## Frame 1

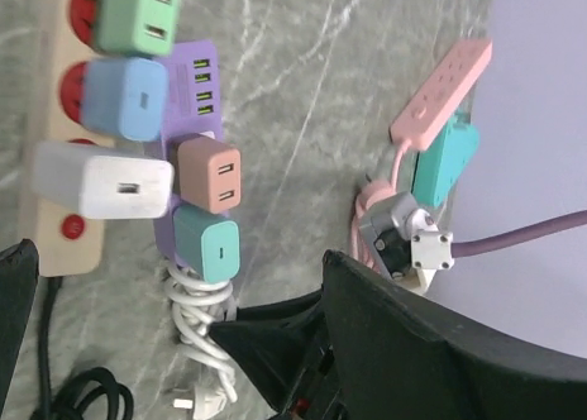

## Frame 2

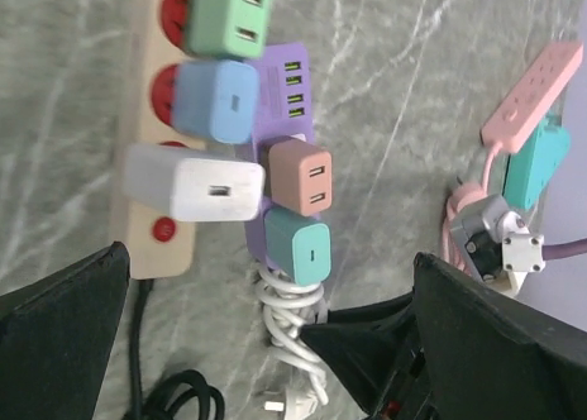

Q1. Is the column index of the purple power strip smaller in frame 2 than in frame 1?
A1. no

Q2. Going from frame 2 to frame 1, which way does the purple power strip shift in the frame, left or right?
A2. left

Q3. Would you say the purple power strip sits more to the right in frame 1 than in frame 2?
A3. no

